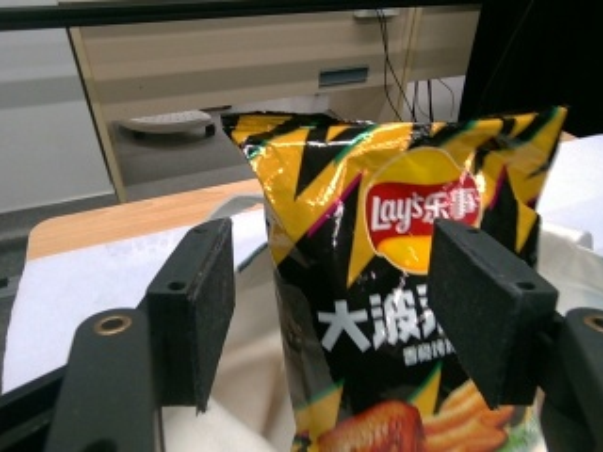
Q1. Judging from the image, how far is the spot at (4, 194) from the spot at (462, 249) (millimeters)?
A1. Close to 1531 millimetres.

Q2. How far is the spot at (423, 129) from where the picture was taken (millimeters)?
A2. Maybe 183 millimetres.

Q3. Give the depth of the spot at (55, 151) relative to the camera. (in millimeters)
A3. About 1259 millimetres.

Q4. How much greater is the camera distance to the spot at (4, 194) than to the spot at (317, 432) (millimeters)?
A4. My estimate is 1075 millimetres.

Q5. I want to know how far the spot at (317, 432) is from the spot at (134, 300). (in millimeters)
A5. Roughly 210 millimetres in a straight line.

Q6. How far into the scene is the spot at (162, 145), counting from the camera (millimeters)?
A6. Roughly 1848 millimetres.

